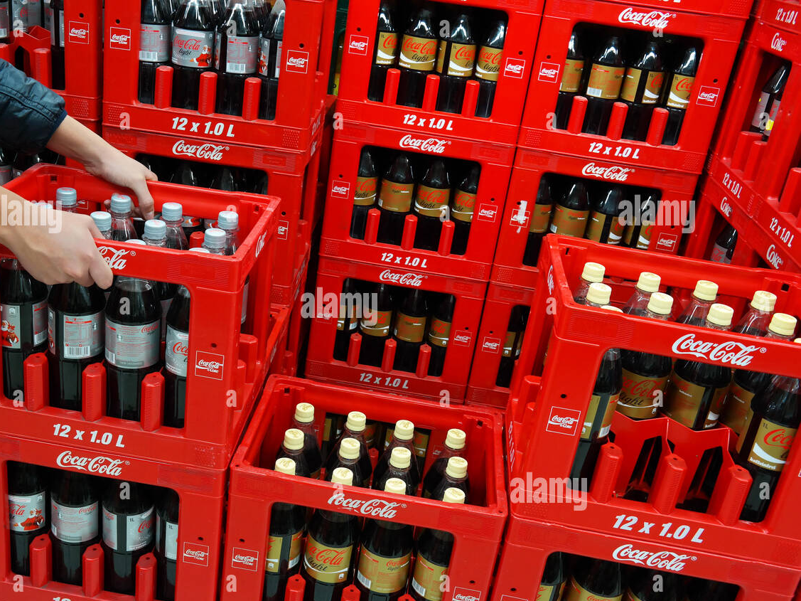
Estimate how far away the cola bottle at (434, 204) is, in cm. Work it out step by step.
Edges: (435, 159), (429, 250)
Real span ≈ 35.2 cm
Apparent span = √((435 − 429)² + (250 − 159)²) = 91 px
Focal length ≈ 830 px
Distance from the camera = focal length × real span / apparent span = 830 × 35.2 / 91 = 321.1 cm
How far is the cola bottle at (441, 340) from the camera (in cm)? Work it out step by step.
Edges: (446, 294), (431, 376)
Real span ≈ 33.7 cm
Apparent span = √((446 − 431)² + (376 − 294)²) = 83 px
Distance from the camera = focal length × real span / apparent span = 830 × 33.7 / 83 = 337.0 cm
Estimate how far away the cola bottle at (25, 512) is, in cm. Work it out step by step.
Edges: (23, 462), (28, 575)
Real span ≈ 29.4 cm
Apparent span = √((28 − 23)² + (575 − 462)²) = 113 px
Distance from the camera = focal length × real span / apparent span = 830 × 29.4 / 113 = 215.9 cm
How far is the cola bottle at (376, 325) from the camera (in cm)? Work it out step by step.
Edges: (381, 283), (370, 365)
Real span ≈ 34.2 cm
Apparent span = √((381 − 370)² + (365 − 283)²) = 83 px
Distance from the camera = focal length × real span / apparent span = 830 × 34.2 / 83 = 342.0 cm
